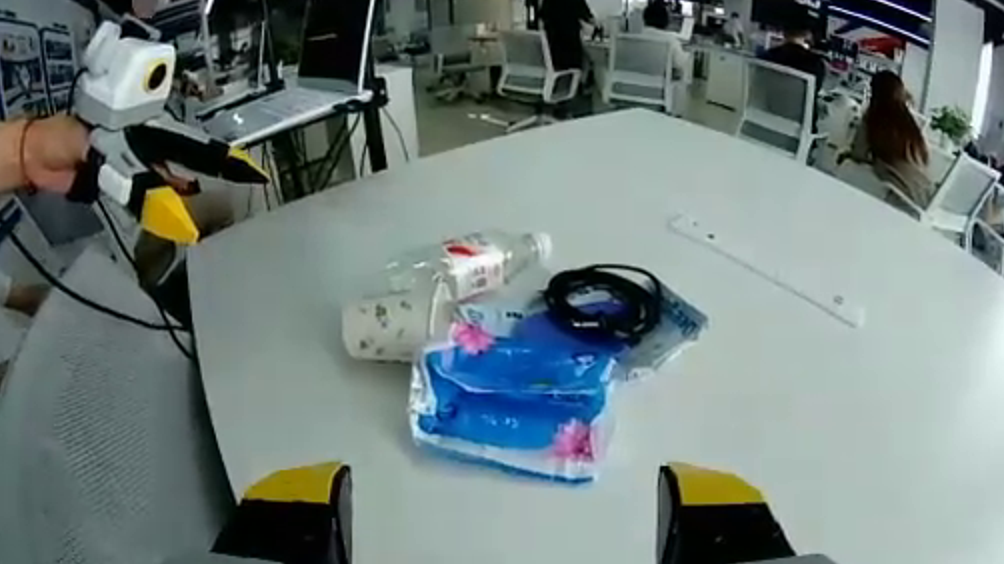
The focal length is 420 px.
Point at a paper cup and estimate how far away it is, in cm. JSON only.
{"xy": [389, 325], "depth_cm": 31.8}
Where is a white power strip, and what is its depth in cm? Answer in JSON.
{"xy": [835, 303], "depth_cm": 39.1}
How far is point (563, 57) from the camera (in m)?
3.00
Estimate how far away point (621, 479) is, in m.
0.26
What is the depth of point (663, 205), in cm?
59.5
